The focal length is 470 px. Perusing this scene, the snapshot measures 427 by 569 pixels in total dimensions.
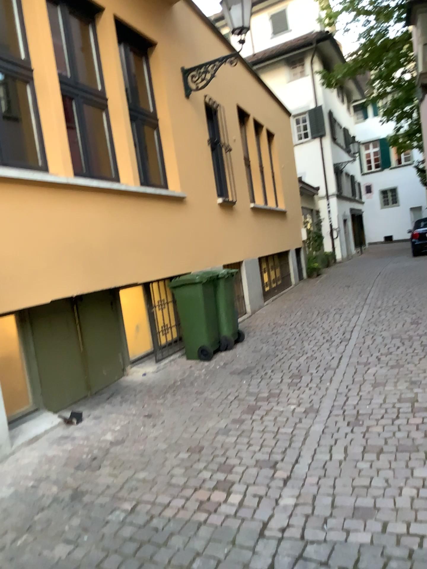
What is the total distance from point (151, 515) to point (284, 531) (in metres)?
0.69

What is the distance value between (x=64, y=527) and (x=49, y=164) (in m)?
3.14

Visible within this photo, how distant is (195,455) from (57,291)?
6.24ft

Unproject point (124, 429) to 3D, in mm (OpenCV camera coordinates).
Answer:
(-680, 1167, 3654)

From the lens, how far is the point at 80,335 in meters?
4.73

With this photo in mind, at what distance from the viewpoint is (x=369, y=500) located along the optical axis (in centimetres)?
234

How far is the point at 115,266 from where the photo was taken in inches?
192

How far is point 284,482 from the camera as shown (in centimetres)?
263

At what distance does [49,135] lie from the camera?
4402 mm

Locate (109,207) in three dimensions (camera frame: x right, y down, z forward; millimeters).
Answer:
(-1068, -739, 4875)

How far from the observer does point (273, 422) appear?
348 cm

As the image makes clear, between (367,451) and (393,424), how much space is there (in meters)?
0.41

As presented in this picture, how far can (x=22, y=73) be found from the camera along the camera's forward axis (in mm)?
4199

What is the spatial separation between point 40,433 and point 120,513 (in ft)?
4.91

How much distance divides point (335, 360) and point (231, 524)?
9.19 feet

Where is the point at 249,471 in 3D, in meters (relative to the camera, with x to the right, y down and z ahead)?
(0.22, 1.14, 2.80)

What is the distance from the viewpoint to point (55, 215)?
414 centimetres

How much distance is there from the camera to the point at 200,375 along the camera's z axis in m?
4.86
